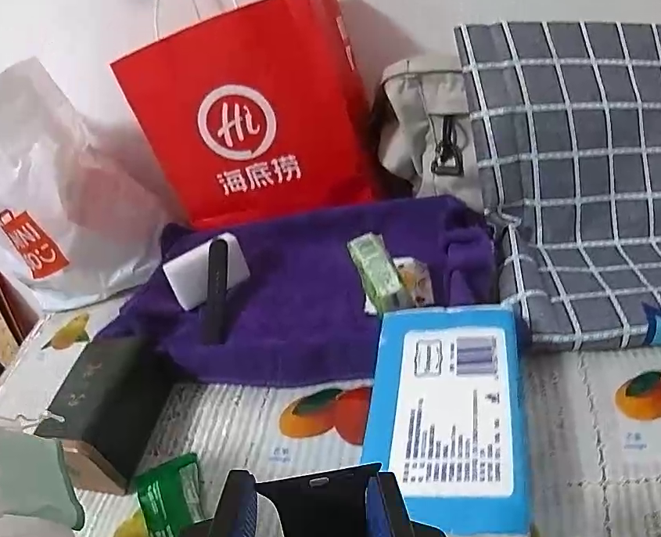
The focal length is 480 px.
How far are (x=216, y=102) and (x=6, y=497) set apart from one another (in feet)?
1.34

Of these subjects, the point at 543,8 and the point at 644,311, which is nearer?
the point at 644,311

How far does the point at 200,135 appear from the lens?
19.71 inches

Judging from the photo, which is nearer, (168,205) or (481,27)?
(481,27)

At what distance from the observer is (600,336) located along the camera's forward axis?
30.4 cm

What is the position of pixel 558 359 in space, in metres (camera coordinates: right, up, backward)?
(0.167, -0.060, -0.320)

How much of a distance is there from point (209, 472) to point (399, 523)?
279mm

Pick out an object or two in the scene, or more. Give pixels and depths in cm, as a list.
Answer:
- purple towel (303, 293): 46.9 cm
- blue tissue pack (451, 426): 23.8 cm

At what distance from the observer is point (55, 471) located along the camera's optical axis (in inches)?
8.96

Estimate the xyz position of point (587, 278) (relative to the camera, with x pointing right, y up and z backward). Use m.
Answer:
(0.211, 0.000, -0.358)

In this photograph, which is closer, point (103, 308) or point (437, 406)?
point (437, 406)

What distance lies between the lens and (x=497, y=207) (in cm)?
41.3

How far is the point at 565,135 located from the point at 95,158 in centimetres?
50.7

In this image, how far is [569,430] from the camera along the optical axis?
273mm

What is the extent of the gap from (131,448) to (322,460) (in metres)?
0.16

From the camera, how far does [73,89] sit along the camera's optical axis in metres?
0.60

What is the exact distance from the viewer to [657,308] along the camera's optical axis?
30.3 centimetres

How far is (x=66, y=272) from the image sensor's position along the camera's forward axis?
1.735 ft
